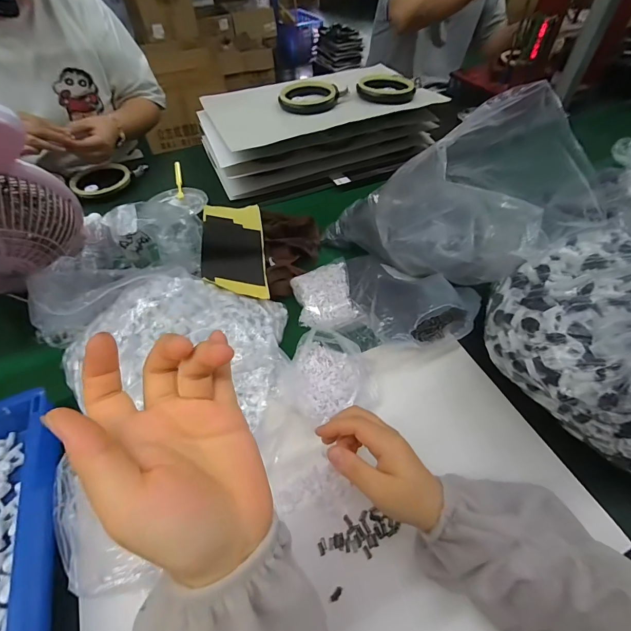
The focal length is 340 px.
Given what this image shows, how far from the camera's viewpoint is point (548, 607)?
0.906ft

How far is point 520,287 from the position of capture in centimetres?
37.6

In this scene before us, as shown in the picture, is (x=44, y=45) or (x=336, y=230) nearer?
(x=336, y=230)

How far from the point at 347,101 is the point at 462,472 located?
78.2 cm

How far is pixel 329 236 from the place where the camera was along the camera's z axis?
637mm

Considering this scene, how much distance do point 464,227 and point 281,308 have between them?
28.1 centimetres

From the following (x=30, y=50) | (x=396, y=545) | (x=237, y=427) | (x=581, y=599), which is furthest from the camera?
(x=30, y=50)

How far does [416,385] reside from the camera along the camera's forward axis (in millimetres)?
461

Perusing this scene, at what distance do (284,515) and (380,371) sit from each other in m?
0.20

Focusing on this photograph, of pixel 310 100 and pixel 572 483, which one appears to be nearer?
pixel 572 483

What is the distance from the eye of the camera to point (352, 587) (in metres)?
0.33

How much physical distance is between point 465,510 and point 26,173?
65.7cm

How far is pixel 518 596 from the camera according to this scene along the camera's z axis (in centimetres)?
28.3

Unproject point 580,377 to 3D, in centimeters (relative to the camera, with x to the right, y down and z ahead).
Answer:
(23.7, 5.5, 31.1)

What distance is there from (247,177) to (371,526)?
2.094 ft

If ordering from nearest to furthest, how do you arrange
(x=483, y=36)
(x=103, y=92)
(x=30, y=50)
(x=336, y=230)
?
(x=336, y=230) < (x=30, y=50) < (x=103, y=92) < (x=483, y=36)

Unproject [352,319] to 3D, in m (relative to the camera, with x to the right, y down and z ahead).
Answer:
(0.054, 0.005, 0.500)

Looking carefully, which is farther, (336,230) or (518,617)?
(336,230)

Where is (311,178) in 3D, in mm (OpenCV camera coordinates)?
(-10, -304, 761)

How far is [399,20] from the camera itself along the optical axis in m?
1.02

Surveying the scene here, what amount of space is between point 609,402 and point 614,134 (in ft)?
3.91

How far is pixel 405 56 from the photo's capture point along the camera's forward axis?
1.10 meters

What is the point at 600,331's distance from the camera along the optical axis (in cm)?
31.2
